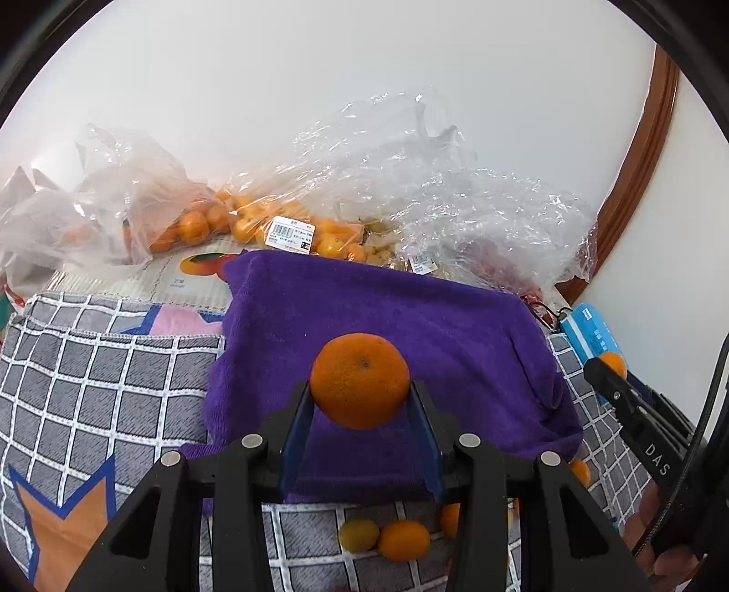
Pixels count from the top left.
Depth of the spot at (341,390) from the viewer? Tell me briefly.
0.102 metres or so.

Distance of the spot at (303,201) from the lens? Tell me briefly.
Somewhere near 0.295 metres.

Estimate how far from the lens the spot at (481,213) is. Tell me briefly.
It's 0.291 metres away.

